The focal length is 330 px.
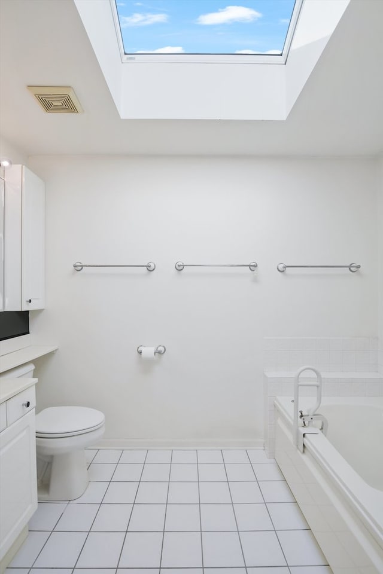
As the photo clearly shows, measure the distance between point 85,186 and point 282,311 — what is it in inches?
71.0

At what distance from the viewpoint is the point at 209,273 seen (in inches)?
100

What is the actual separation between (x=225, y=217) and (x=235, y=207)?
11 centimetres

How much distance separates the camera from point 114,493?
6.53 feet

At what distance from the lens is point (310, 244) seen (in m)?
2.55

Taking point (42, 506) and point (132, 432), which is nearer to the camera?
point (42, 506)

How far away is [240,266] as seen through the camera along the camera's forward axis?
2.50 metres

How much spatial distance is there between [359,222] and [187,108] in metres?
1.55

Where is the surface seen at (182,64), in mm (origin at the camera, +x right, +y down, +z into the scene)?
(-53, -1349, 1998)

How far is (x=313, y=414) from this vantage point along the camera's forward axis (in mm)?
1873

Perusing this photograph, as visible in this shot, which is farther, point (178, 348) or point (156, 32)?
point (178, 348)

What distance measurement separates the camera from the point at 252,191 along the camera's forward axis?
8.38 feet

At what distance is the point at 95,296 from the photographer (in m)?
2.54

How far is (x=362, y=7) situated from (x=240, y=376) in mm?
2195

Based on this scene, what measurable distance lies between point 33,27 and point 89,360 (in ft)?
6.67

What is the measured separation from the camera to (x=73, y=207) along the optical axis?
2553mm

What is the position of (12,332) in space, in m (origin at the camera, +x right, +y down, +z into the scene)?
(-1.26, 0.32, 2.32)

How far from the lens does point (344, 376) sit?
7.89 feet

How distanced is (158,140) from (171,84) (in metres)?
0.38

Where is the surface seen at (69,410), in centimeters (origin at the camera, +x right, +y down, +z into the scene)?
(-81, 82, 219)

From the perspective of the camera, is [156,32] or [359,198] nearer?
[156,32]
